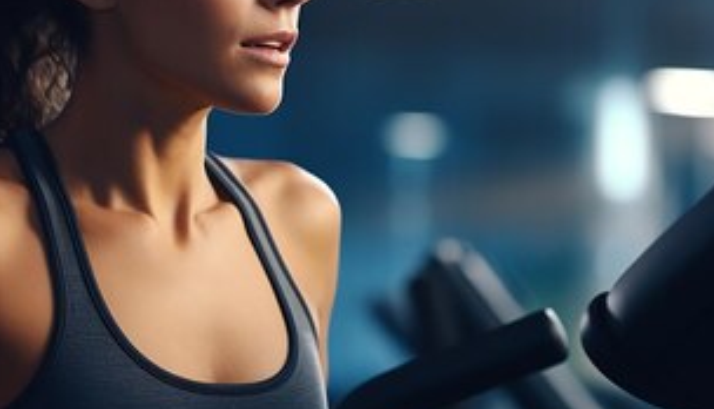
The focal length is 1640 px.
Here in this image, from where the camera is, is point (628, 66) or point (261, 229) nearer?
point (261, 229)

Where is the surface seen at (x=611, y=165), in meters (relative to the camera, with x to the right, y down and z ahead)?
(0.81, -0.13, 5.32)

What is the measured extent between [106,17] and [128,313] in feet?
0.79

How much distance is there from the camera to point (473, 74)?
5.51 meters

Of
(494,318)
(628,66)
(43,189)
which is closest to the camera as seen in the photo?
(43,189)

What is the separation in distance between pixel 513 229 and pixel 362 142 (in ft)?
1.90

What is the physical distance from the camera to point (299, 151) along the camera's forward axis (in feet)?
17.9

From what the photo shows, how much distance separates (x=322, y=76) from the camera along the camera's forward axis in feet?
18.0

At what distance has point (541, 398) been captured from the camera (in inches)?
108

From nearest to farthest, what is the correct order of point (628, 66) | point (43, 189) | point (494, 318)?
point (43, 189)
point (494, 318)
point (628, 66)

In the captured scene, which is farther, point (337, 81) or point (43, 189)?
point (337, 81)

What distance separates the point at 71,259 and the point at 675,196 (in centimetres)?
420

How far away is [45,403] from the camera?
1.04m

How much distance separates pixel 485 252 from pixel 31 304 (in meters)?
4.59

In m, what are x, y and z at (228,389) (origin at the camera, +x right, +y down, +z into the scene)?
(-0.09, 0.12, 1.11)

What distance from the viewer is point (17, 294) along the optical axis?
3.50 feet

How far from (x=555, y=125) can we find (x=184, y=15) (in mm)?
4352

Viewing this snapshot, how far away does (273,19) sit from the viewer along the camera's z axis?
1139 mm

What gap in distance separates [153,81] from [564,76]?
4.29 metres

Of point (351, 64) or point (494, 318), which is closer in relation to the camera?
point (494, 318)

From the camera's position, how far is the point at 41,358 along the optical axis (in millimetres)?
1057

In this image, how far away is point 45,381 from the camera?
105 centimetres

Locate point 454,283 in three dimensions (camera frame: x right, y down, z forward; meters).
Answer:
(0.16, 0.13, 2.81)
